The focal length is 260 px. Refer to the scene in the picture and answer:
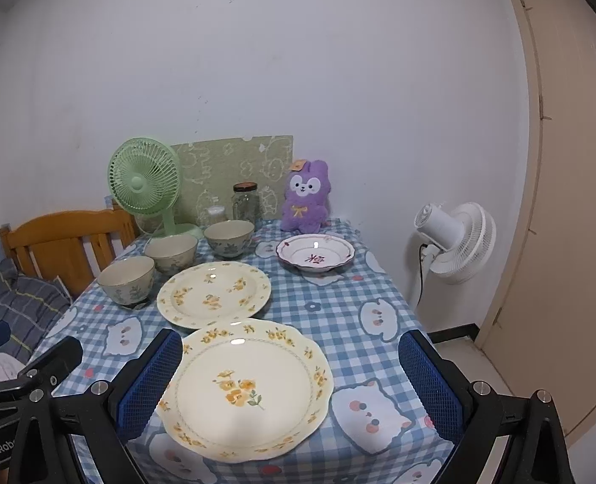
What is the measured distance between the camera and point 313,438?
222 millimetres

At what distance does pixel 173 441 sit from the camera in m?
0.202

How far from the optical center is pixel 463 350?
3.725ft

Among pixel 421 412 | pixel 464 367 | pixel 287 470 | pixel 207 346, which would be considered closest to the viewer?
pixel 287 470

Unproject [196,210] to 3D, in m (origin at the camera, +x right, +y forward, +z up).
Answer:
(-0.335, 0.816, 0.107)

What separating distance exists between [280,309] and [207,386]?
0.191 metres

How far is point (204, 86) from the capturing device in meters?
0.660

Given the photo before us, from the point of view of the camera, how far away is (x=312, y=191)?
72.6 centimetres

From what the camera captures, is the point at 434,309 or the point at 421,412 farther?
the point at 434,309

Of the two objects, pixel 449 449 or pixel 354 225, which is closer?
pixel 449 449

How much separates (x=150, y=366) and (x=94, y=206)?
99.4 cm

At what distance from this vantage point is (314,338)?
14.59 inches

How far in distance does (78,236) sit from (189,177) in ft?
1.783

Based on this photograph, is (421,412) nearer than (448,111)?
Yes

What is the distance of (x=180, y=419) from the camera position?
216 millimetres

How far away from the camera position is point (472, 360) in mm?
1058

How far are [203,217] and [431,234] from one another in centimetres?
73.4

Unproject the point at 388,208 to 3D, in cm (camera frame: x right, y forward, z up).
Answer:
(31.8, 87.7, 11.9)

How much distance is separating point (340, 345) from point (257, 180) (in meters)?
0.594

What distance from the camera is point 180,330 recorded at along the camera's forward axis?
377 millimetres

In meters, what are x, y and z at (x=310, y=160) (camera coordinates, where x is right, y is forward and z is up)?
(0.041, 0.791, 0.254)

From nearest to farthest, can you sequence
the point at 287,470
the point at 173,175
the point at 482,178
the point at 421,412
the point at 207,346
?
the point at 287,470
the point at 421,412
the point at 207,346
the point at 173,175
the point at 482,178

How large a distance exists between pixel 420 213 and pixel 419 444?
0.708m
